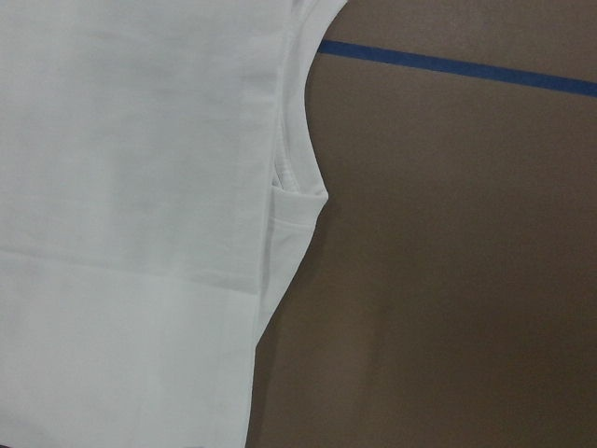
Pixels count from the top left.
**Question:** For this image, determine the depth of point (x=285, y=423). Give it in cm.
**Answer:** ~28.4 centimetres

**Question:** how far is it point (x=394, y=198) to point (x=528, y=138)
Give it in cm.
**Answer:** ~10.1 centimetres

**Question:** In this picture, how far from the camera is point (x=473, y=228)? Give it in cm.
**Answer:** ~29.3 centimetres

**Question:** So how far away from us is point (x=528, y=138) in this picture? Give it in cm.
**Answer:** ~29.6 centimetres

